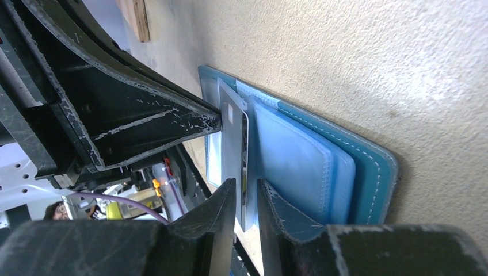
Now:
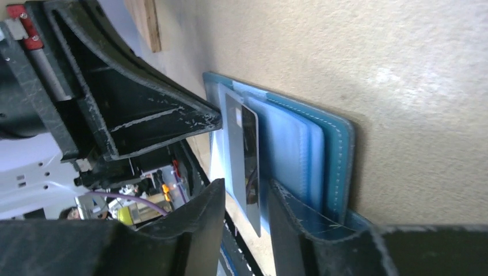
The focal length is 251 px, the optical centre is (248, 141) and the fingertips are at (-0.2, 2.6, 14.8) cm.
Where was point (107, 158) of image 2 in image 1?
[91, 170]
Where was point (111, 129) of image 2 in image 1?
[95, 137]
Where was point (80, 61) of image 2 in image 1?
[51, 59]
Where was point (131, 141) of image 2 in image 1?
[118, 148]
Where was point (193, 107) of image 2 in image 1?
[188, 108]
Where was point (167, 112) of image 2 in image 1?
[159, 115]
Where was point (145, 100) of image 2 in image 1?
[134, 102]
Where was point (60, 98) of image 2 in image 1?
[28, 104]
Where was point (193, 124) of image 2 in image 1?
[189, 127]
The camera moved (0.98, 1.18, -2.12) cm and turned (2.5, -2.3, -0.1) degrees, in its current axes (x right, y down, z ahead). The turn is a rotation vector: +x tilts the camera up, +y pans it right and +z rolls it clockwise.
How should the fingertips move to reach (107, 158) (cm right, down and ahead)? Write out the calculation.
In image 1: (91, 170)
Lens distortion: small
Without the rotation = (91, 170) rotated by (-2.5, 2.3, 0.1) degrees = (104, 180)
Disparity in y = 180 − 158 = 22 px
Pixels from centre = 180 − 141 = 39 px
Depth = (focal length × move down − pixels from centre × move ahead) ÷ disparity = (251 × 1.18 − 39 × (-2.12)) ÷ 22 = (296.18 − (-82.68)) ÷ 22 = 378.86 ÷ 22 = 17.2 cm
Right of the camera = (x − centre x) × depth ÷ focal length = (107 − 248) × 17.2 ÷ 251 = -9.7 cm
Down from the camera = (y − centre y) × depth ÷ focal length = (158 − 141) × 17.2 ÷ 251 = 1.2 cm
Offset = (right, down, depth) − fingertips = (-9.7, 1.2, 17.2) − (-0.2, 2.6, 14.8) = (-9.5, -1.4, 2.4) cm
Between the fingers? no
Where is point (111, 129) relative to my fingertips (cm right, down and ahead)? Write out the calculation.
In image 1: (95, 137)
Lens distortion: small
Without the rotation = (95, 137) rotated by (-2.5, 2.3, 0.1) degrees = (108, 148)
Disparity in y = 148 − 129 = 19 px
Pixels from centre = 148 − 141 = 7 px
Depth = (focal length × move down − pixels from centre × move ahead) ÷ disparity = (251 × 1.18 − 7 × (-2.12)) ÷ 19 = (296.18 − (-14.84)) ÷ 19 = 311.02 ÷ 19 = 16.4 cm
Right of the camera = (x − centre x) × depth ÷ focal length = (111 − 248) × 16.4 ÷ 251 = -9.0 cm
Down from the camera = (y − centre y) × depth ÷ focal length = (129 − 141) × 16.4 ÷ 251 = -0.8 cm
Offset = (right, down, depth) − fingertips = (-9.0, -0.8, 16.4) − (-0.2, 2.6, 14.8) = (-8.8, -3.4, 1.6) cm
Between the fingers? no
